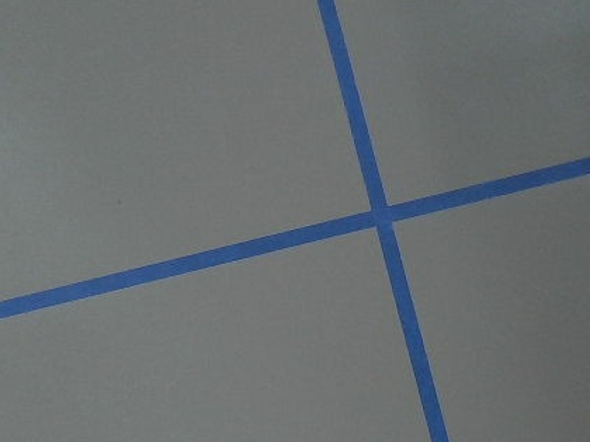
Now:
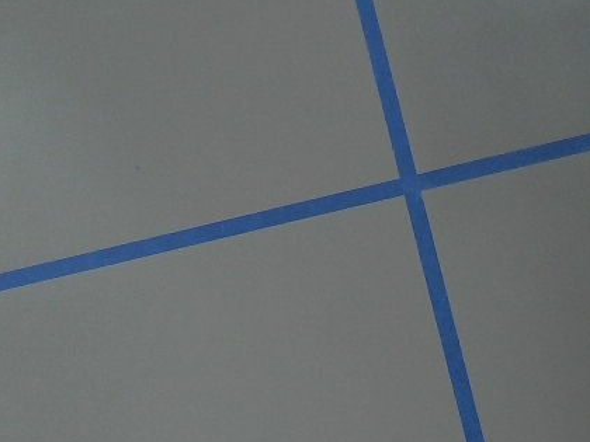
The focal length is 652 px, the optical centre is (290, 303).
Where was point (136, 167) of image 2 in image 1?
[118, 201]
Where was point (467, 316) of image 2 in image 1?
[437, 343]
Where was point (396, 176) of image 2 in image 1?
[368, 208]
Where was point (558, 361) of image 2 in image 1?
[526, 386]
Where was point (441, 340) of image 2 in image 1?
[413, 366]
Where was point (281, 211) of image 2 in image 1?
[257, 242]
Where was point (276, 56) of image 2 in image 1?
[251, 94]
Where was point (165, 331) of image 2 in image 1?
[145, 360]
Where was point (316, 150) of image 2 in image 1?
[291, 184]
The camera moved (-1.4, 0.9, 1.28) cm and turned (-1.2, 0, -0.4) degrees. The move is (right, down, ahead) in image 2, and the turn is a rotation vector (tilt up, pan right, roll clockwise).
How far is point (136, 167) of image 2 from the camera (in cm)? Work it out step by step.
Same point in image 1: (118, 201)
Lens distortion: small
With the camera's turn undone = (118, 201) rotated by (1.2, 0, 0.4) degrees = (118, 186)
Parallax in y = 186 - 167 = 19 px
Pixels from centre = 186 - 303 = -117 px
Depth = (focal length * move down - pixels from centre * move ahead) / parallax = (652 * 0.9 - (-117) * 1.28) / 19 = (586.8 - (-149.76)) / 19 = 736.56 / 19 = 38.8 cm
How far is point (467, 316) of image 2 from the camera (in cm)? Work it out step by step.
Same point in image 1: (437, 343)
Lens distortion: small
With the camera's turn undone = (437, 343) rotated by (1.2, 0, 0.4) degrees = (437, 330)
Parallax in x = 437 - 467 = -30 px
Pixels from centre = 437 - 290 = 147 px
Depth = (focal length * move right - pixels from centre * move ahead) / parallax = (652 * (-1.4) - 147 * 1.28) / (-30) = (-912.8 - 188.16) / (-30) = -1100.96 / (-30) = 36.7 cm
